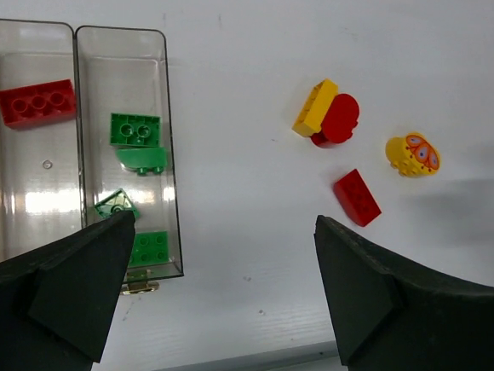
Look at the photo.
How long is the yellow brick @ column 316, row 107 at its longest point?
1. 7.1 centimeters 2. 4.1 centimeters
1
which one is more distant the red brick @ column 37, row 103 or the yellow brick @ column 316, row 107
1. the red brick 2. the yellow brick
2
In three-dimensional space, how far apart are the red brick @ column 37, row 103 and the yellow brick @ column 316, row 107?
1. 108.2 centimeters 2. 28.5 centimeters 3. 55.6 centimeters
2
